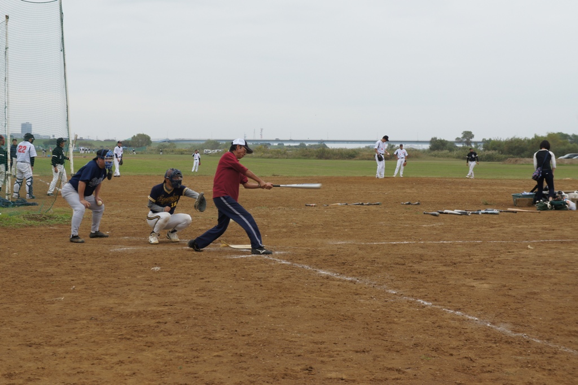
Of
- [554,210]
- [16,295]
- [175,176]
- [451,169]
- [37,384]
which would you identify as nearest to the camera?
[37,384]

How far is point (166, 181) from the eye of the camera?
1051 cm

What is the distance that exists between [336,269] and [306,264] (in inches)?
22.8

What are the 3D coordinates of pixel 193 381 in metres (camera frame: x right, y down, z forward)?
(-0.74, 1.47, 4.48)

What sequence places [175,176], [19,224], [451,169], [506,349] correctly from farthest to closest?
[451,169] → [19,224] → [175,176] → [506,349]

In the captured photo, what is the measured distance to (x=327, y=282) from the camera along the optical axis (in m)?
7.71

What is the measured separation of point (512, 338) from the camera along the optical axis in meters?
5.55

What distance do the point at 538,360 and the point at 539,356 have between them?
0.13 metres

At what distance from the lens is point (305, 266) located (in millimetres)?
8750

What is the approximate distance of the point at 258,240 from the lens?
9539mm

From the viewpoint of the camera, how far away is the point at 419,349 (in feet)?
17.2

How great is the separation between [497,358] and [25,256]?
24.8 ft

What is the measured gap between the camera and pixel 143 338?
215 inches

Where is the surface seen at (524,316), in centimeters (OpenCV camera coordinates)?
(256, 135, 625)

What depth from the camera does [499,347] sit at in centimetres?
530

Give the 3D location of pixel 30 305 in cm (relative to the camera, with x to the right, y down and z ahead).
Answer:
(-294, 128, 653)

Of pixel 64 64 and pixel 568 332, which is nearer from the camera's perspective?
pixel 568 332

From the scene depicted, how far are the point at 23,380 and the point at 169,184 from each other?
6.18 metres

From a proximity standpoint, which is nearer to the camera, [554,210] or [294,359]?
[294,359]

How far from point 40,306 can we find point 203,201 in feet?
14.2

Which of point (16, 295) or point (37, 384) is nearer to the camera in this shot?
point (37, 384)

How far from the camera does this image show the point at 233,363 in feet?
15.9

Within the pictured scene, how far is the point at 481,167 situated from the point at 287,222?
48.5 metres
